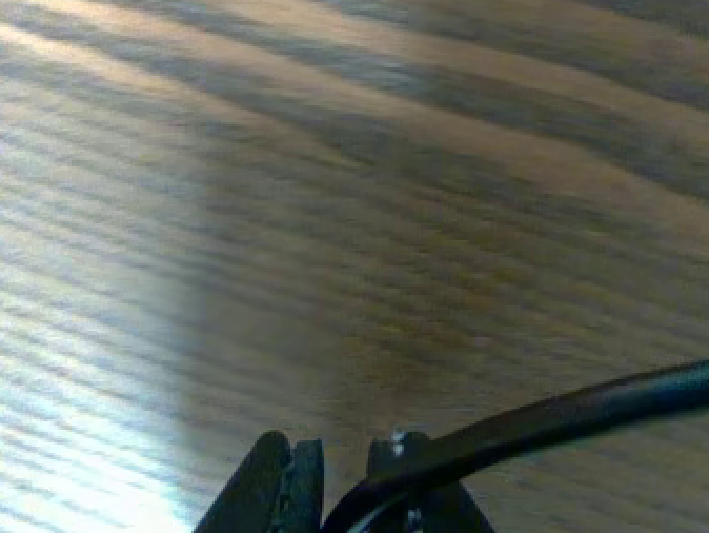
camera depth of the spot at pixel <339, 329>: 0.110 m
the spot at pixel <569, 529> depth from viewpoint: 0.109 m
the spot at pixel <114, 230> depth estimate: 0.113 m
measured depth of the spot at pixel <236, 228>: 0.111 m
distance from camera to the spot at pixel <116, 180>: 0.112 m
